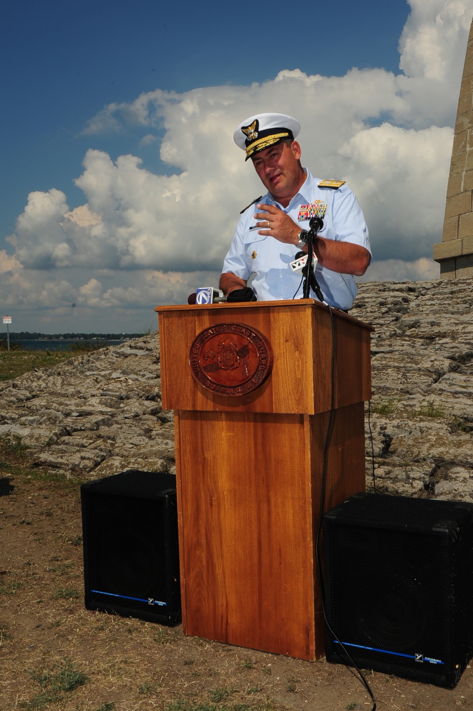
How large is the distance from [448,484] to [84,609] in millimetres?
3026

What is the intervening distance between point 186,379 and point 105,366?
9.78 m

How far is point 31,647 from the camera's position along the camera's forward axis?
288 cm

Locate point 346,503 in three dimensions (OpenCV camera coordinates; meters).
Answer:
(0.52, 0.69, 2.78)

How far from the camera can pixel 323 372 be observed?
2555 mm

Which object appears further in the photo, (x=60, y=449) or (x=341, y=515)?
(x=60, y=449)

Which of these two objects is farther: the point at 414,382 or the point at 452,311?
the point at 452,311

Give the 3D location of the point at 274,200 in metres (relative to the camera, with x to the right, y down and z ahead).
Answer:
(0.20, -0.84, 3.22)

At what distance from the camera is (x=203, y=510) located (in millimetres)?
2766

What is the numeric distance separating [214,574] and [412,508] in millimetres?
948

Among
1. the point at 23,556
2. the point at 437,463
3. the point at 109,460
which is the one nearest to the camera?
the point at 23,556

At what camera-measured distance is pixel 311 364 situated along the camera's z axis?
95.4 inches

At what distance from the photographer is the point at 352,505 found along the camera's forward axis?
2.73 meters

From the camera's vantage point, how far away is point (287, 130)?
117 inches

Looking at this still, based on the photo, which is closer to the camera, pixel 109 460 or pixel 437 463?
pixel 437 463

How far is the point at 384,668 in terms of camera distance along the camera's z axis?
8.16ft

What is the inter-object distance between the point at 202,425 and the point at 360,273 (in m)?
1.02

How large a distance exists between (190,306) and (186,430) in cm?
59

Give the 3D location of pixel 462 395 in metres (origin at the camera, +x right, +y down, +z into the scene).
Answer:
(2.73, 0.48, 7.18)

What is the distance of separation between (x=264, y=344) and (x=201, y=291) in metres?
0.42

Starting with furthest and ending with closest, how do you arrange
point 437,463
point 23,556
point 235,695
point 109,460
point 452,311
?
point 452,311, point 109,460, point 437,463, point 23,556, point 235,695

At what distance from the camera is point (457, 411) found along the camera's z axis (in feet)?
21.7

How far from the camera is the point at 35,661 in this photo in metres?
2.75
